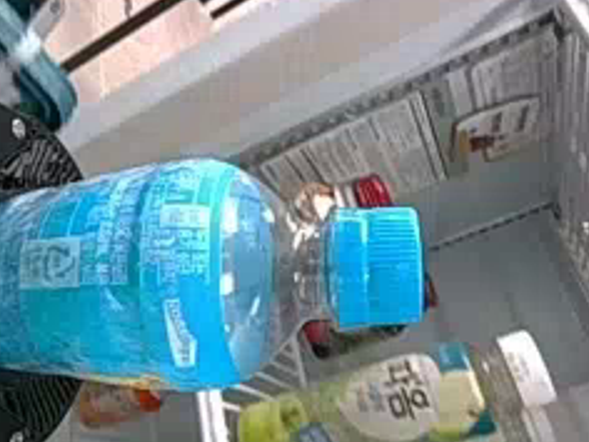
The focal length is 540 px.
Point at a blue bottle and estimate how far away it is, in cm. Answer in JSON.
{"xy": [141, 275], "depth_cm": 12.3}
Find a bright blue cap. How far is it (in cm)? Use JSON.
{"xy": [375, 270], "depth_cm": 13.7}
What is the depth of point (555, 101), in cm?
43.6
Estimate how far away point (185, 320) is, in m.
0.124
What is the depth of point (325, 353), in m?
0.527
